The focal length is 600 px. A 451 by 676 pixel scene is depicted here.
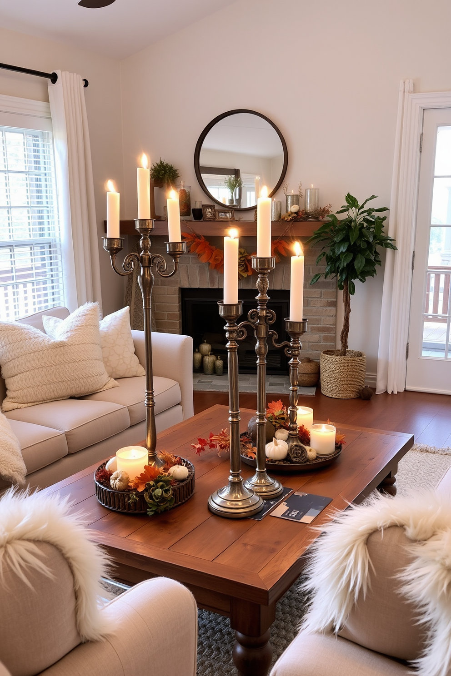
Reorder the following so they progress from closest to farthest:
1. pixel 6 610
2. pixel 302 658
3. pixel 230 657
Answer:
pixel 6 610, pixel 302 658, pixel 230 657

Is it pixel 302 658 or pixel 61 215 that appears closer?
pixel 302 658

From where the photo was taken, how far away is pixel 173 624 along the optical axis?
1.09 meters

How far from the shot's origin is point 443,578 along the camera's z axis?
0.83 m

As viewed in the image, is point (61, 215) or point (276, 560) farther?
point (61, 215)

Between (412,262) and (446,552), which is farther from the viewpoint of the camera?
(412,262)

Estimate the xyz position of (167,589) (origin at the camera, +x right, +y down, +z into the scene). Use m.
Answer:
(-0.11, 0.48, 1.13)

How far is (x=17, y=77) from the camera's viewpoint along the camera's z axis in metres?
4.11

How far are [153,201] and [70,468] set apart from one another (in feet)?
10.1

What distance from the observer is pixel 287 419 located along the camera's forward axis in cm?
221

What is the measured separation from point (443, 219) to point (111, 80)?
2.97m

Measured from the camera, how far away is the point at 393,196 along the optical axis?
438 centimetres

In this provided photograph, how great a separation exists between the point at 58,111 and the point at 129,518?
11.5 ft

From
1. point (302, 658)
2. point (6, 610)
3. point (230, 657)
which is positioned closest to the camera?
point (6, 610)

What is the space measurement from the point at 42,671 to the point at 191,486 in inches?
39.2

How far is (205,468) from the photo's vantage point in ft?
6.89

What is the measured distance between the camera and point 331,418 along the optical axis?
13.1ft

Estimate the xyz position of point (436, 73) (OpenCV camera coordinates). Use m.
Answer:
(1.47, -1.85, 4.17)

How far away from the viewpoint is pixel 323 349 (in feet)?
16.0

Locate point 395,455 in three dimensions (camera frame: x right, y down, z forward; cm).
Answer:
(65, 45, 226)

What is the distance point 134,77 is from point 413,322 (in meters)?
3.14

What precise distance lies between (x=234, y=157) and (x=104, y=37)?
1.34 meters

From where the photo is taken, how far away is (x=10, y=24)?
157 inches
